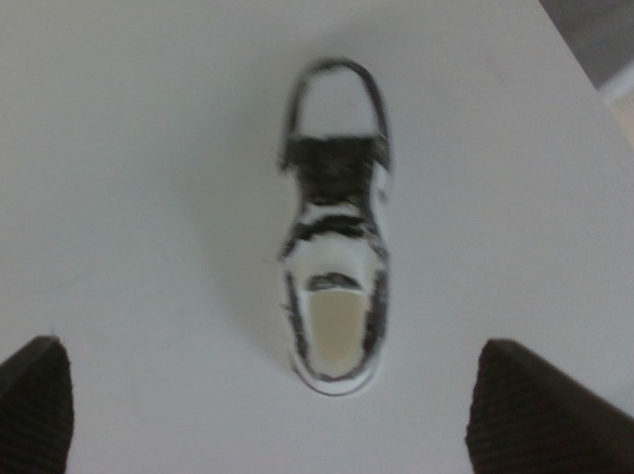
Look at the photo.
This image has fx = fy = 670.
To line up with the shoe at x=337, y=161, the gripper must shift right.
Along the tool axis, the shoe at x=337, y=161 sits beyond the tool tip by 18.6 centimeters.
